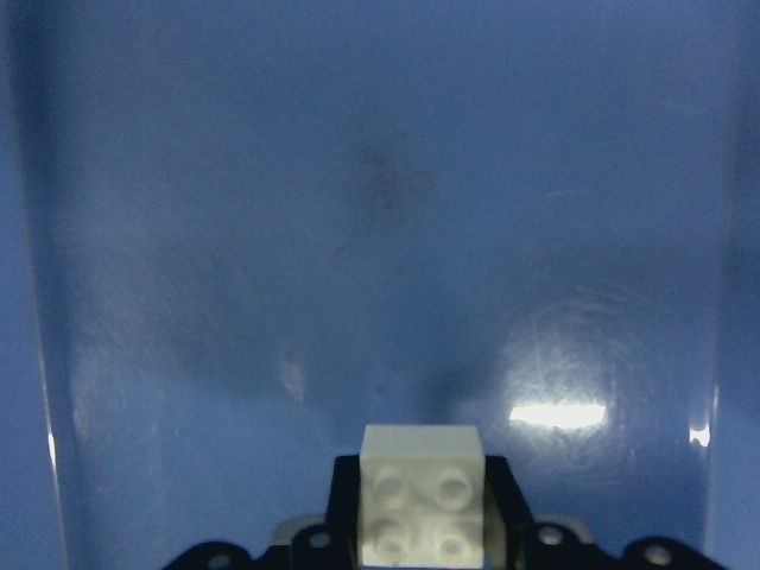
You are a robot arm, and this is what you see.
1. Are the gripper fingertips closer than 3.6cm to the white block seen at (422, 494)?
Yes.
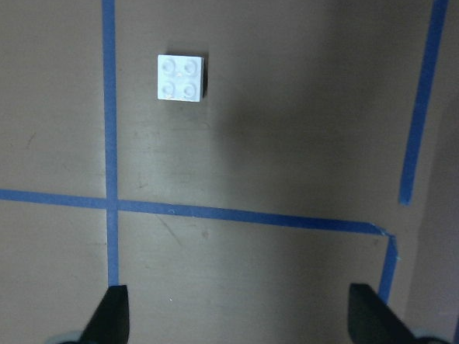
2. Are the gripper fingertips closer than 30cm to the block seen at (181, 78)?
Yes.
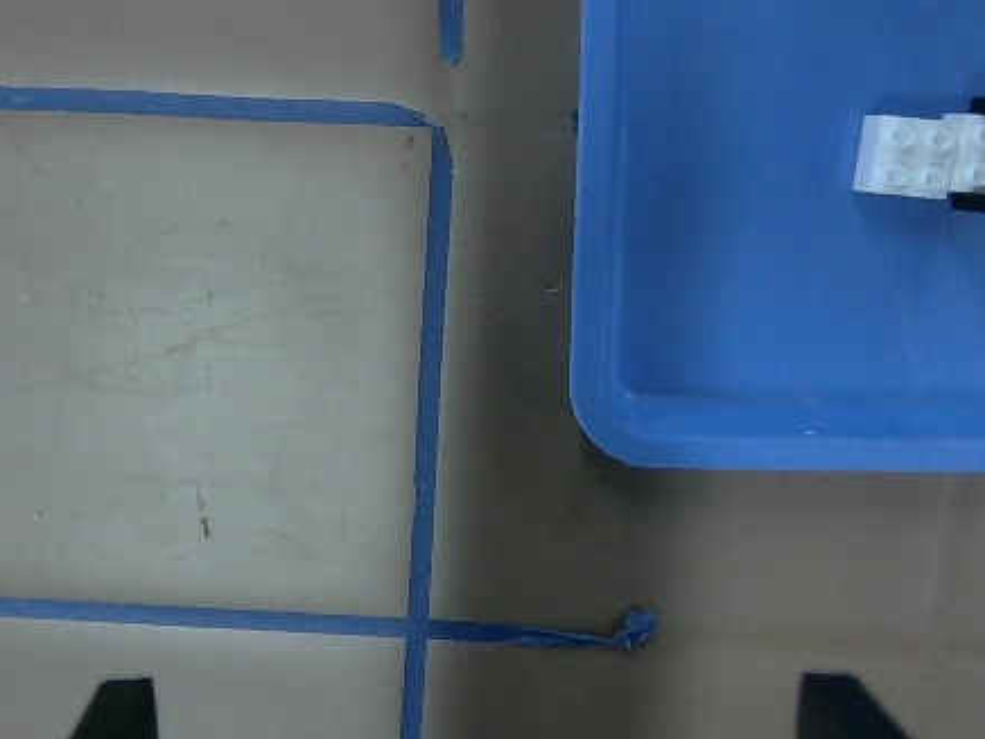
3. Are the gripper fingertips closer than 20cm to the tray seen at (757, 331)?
No.
